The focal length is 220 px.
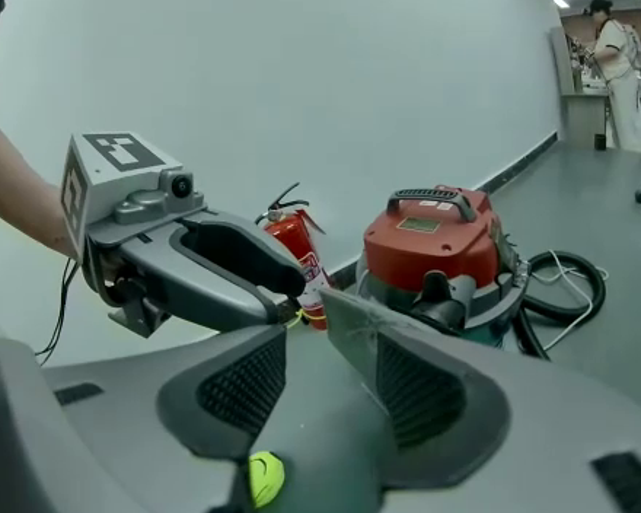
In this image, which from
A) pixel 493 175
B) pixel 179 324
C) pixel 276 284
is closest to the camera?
pixel 276 284

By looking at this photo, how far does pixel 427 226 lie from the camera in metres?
0.31

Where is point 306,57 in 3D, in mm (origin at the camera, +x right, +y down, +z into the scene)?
(-45, -586, 489)

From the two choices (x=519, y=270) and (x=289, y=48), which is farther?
(x=289, y=48)

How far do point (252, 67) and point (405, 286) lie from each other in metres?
0.67

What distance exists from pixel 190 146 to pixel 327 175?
0.42 metres

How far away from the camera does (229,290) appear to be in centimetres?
10.7

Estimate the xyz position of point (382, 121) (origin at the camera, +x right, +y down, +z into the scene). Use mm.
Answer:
(218, -465, 653)

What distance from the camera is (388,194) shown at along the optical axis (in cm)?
78.5

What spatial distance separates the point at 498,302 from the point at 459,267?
0.338 ft

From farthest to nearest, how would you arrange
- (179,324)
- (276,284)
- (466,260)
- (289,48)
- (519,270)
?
(179,324) > (289,48) > (519,270) > (466,260) > (276,284)

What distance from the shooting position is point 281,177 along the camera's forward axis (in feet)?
2.07

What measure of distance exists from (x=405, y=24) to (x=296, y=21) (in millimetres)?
437

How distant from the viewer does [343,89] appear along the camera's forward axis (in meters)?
0.56

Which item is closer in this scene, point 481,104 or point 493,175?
point 481,104

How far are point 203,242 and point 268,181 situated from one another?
0.51 meters

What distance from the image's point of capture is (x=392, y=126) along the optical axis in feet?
2.20

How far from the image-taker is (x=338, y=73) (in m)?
0.54

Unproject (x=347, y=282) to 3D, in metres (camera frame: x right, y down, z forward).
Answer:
(0.108, 0.104, 0.883)

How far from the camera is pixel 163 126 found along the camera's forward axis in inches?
18.03

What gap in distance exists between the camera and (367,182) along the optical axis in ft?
2.41

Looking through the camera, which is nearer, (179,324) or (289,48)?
(289,48)

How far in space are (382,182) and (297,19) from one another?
0.62 meters
